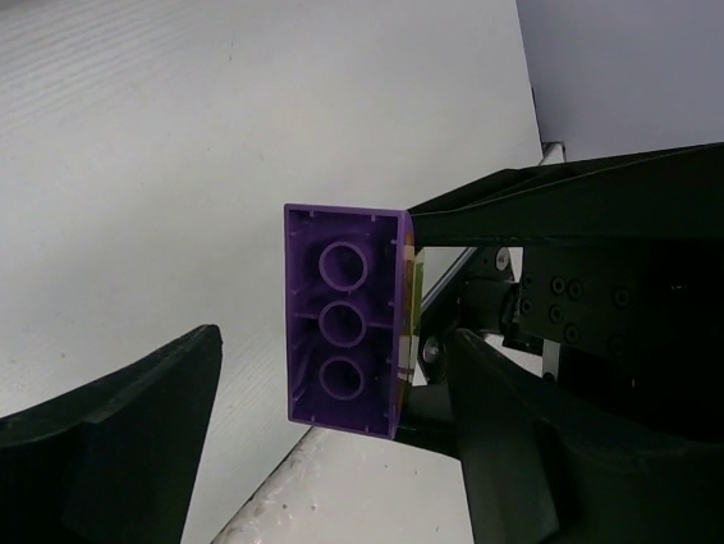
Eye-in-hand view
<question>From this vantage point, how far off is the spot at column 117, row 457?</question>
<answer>8.4cm.</answer>
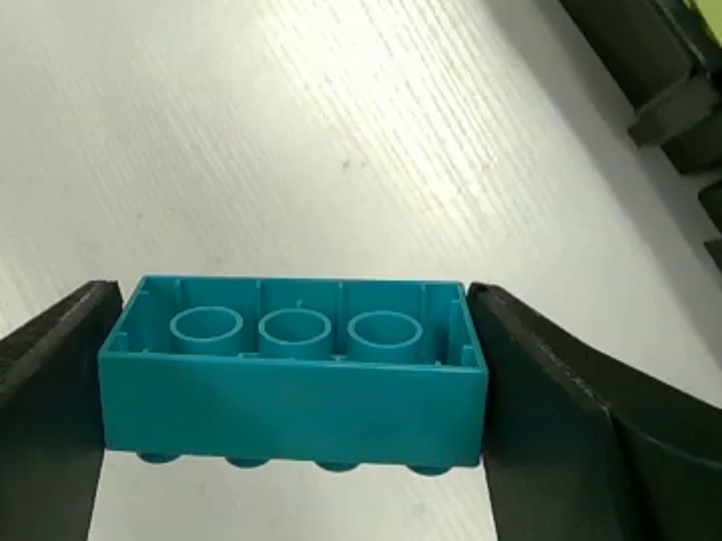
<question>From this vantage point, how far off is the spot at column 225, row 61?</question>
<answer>34.4cm.</answer>
